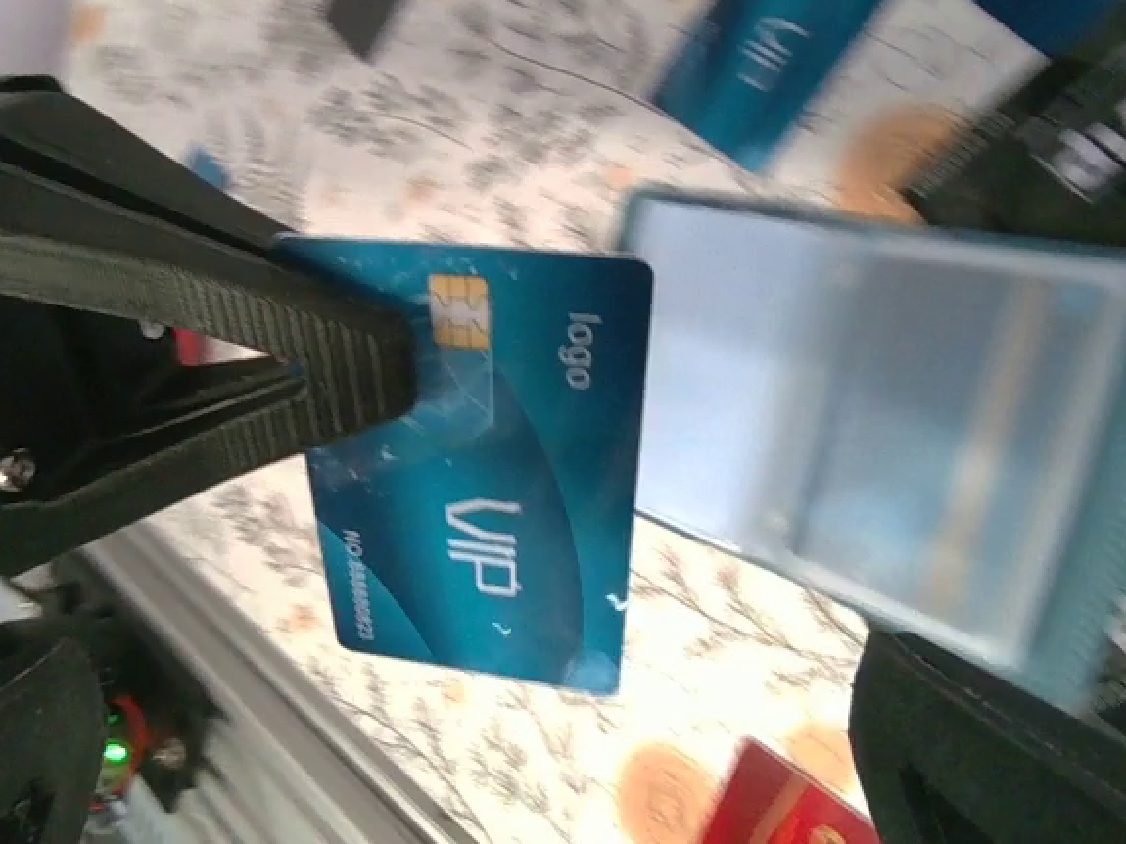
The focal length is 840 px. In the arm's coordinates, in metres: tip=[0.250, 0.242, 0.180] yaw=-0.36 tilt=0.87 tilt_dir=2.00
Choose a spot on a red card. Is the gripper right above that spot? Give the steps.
Red card: pixel (778, 805)
Where the gripper would land: (894, 570)
Offset right in the picture ≈ -0.040 m
Offset up in the picture ≈ -0.071 m
Picture right, in the arm's axes = (cos(yaw), sin(yaw)) = (cos(-0.36), sin(-0.36)) = (0.936, -0.352)
Picture up, in the arm's axes = (-sin(yaw), cos(yaw)) = (0.352, 0.936)
Move = offset right × picture right + offset up × picture up = -0.040 × (0.936, -0.352) + (-0.071) × (0.352, 0.936) = (-0.062, -0.052) m
Target = tip + move = (0.250, 0.242) + (-0.062, -0.052) = (0.188, 0.190) m
Distance to move = √((-0.062)² + (-0.052)²) = 0.081 m
Lined up (within 0.02 m)? 0.081 ≥ 0.02, so no
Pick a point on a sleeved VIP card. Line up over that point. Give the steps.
Sleeved VIP card: pixel (472, 496)
Where the gripper would land: (894, 570)
Offset right in the picture ≈ -0.025 m
Offset up in the picture ≈ 0.021 m
Picture right, in the arm's axes = (cos(yaw), sin(yaw)) = (cos(-0.36), sin(-0.36)) = (0.936, -0.352)
Picture up, in the arm's axes = (-sin(yaw), cos(yaw)) = (0.352, 0.936)
Move = offset right × picture right + offset up × picture up = -0.025 × (0.936, -0.352) + 0.021 × (0.352, 0.936) = (-0.016, 0.028) m
Target = tip + move = (0.250, 0.242) + (-0.016, 0.028) = (0.234, 0.270) m
Distance to move = √((-0.016)² + 0.028²) = 0.032 m
Already lined up (within 0.02 m)? 0.032 ≥ 0.02, so no
